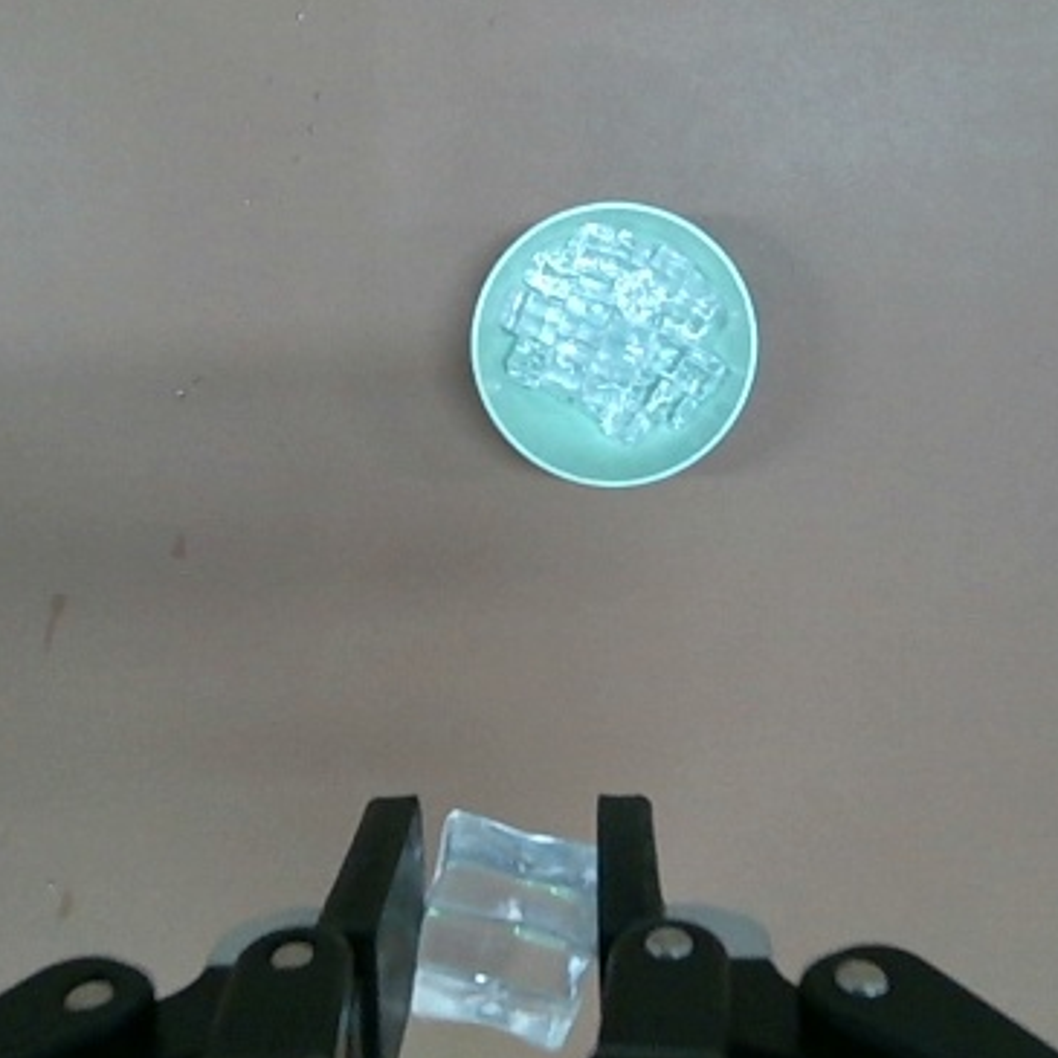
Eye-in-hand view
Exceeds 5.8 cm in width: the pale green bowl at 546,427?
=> Yes
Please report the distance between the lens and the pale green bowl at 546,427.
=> About 0.558 m
